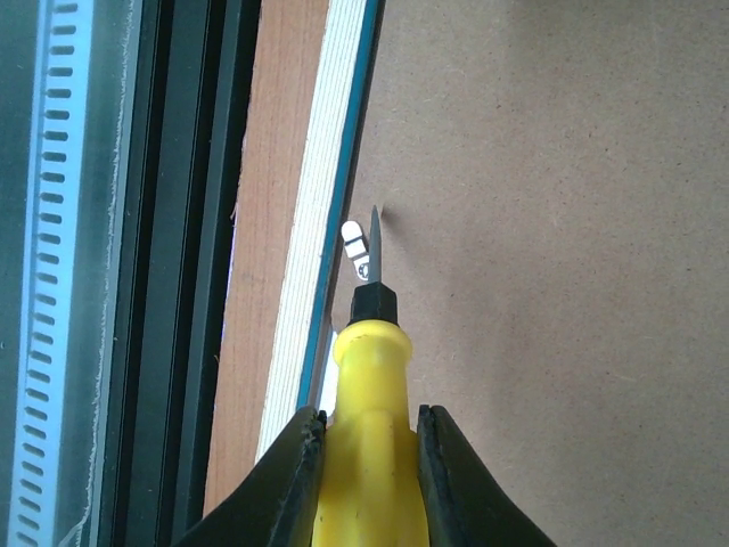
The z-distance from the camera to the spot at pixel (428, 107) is 16.6 cm.
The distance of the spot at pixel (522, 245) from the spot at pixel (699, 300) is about 5.7 cm.
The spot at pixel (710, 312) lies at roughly 14.0 cm from the camera.
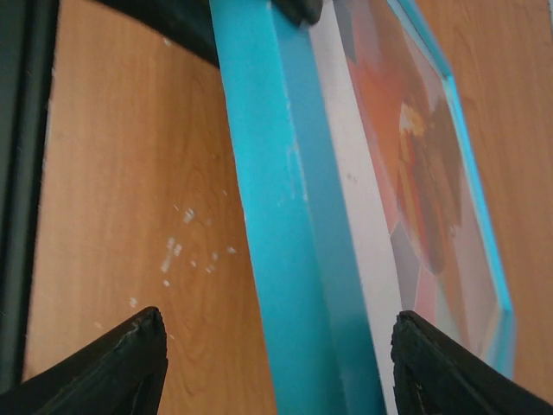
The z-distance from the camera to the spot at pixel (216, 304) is 32.1 cm.
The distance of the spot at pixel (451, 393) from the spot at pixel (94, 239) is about 30.2 cm.
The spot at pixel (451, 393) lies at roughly 6.3 cm from the camera.
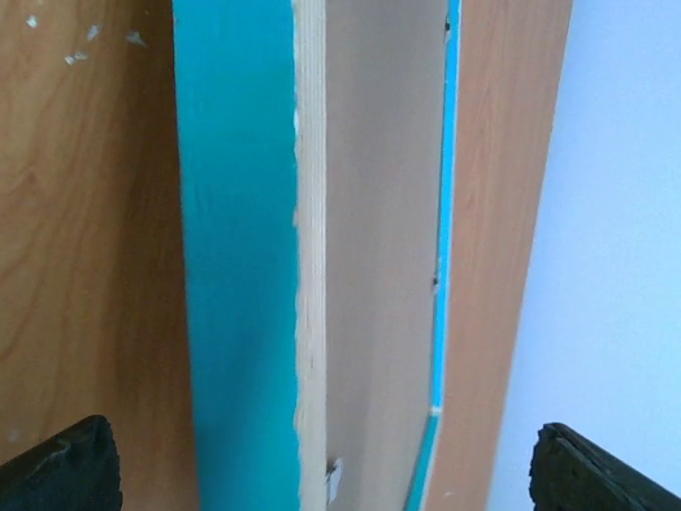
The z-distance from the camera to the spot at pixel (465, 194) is 45.2 cm.
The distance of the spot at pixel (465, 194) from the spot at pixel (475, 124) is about 6.1 cm.
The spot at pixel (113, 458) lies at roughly 9.2 cm from the camera.
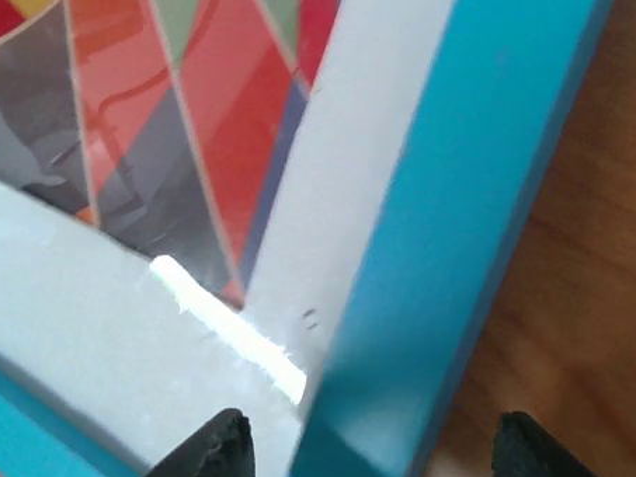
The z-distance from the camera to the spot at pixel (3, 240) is 17.0 cm.
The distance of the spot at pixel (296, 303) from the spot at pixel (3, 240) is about 10.1 cm.
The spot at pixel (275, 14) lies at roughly 12.0 cm from the camera.
